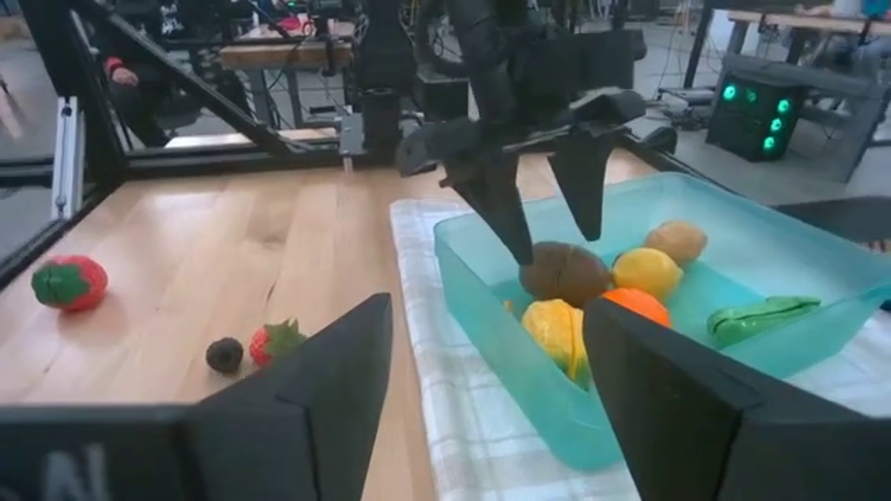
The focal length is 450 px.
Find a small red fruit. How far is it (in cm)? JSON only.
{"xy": [70, 280], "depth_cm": 34.0}
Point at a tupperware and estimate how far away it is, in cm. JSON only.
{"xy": [771, 256], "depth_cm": 35.8}
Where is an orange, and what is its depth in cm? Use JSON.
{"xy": [632, 294], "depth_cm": 30.5}
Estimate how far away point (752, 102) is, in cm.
281.7
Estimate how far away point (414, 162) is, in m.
0.282
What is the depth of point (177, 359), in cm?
31.2
